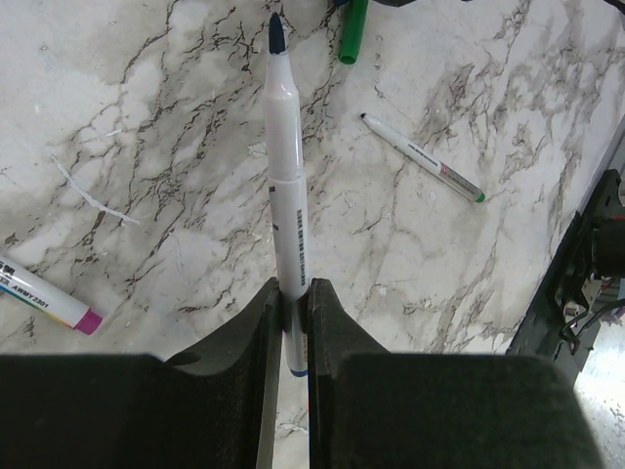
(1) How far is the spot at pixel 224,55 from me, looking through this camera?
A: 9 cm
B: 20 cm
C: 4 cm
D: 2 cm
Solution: B: 20 cm
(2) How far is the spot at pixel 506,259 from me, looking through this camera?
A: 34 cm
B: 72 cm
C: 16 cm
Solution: A: 34 cm
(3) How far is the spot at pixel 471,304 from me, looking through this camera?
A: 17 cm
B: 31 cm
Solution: B: 31 cm
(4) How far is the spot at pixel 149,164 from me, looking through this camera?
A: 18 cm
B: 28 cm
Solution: A: 18 cm
